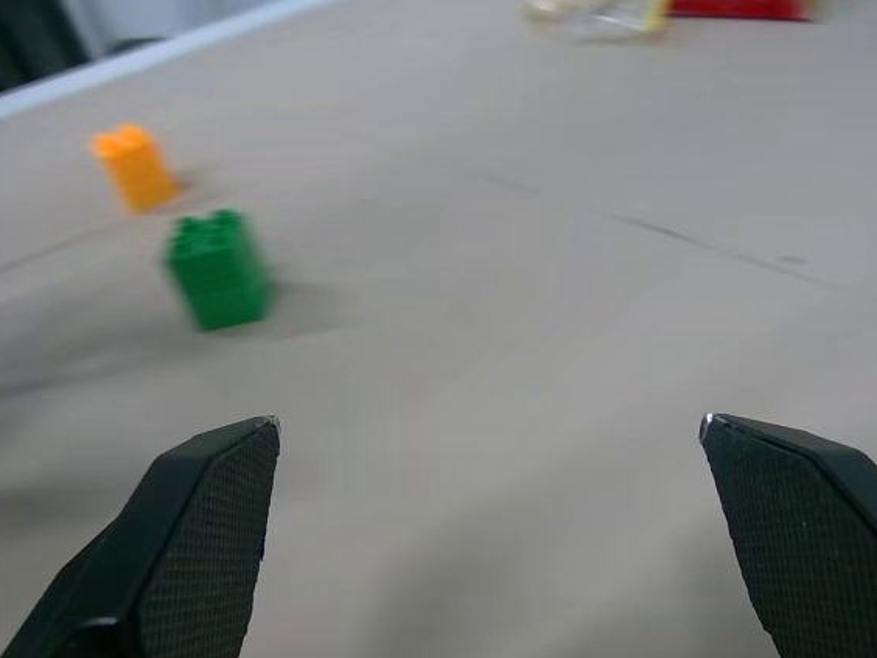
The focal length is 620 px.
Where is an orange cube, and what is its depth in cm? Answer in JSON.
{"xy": [137, 165], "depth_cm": 34.8}
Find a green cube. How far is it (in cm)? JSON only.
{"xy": [220, 269], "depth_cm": 23.9}
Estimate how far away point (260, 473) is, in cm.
9.2
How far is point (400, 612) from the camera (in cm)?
12.7
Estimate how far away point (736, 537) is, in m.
0.092
